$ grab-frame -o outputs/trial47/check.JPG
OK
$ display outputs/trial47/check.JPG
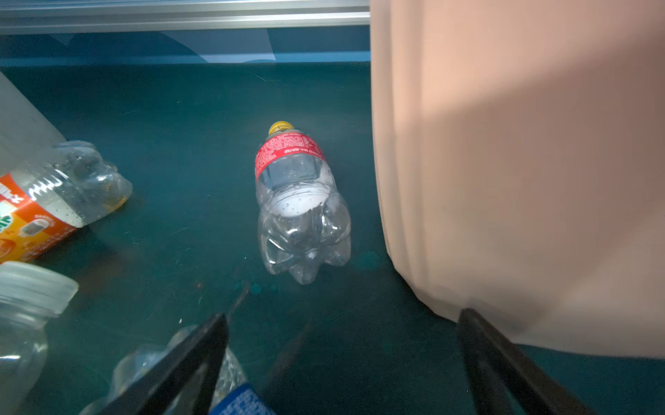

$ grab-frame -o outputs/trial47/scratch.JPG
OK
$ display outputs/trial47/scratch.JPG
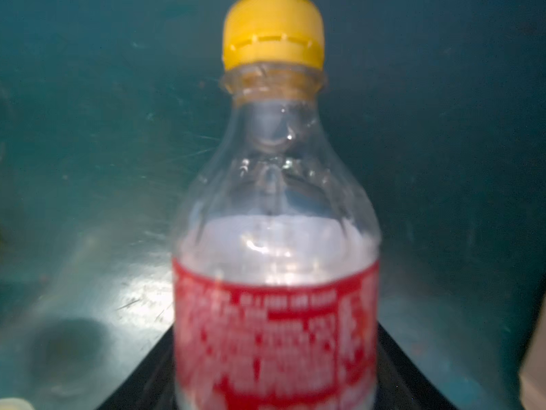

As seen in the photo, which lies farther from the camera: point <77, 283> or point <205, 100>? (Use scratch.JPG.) point <77, 283>
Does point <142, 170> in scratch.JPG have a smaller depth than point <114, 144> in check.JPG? Yes.
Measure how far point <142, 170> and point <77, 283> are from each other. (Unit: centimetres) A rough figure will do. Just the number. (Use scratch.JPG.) 7
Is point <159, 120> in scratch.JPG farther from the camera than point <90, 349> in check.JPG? No.
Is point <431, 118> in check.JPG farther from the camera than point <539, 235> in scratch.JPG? No.
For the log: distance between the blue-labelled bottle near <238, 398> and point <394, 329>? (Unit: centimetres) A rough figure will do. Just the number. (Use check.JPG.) 10
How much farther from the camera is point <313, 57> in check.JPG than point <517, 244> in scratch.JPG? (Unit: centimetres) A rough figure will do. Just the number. 28
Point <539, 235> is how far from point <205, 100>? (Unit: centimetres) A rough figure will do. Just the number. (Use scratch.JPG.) 14
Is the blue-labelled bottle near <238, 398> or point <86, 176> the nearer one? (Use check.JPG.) blue-labelled bottle near <238, 398>
